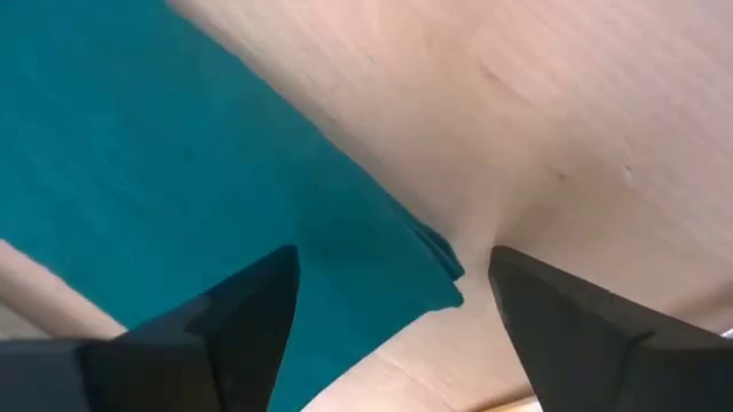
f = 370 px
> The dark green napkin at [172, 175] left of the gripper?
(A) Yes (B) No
(A) Yes
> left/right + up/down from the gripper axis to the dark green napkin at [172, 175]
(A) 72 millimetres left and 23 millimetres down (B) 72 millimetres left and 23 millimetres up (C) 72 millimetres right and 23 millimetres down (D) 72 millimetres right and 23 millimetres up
(B) 72 millimetres left and 23 millimetres up
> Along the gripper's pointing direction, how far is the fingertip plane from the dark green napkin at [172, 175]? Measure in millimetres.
17 millimetres
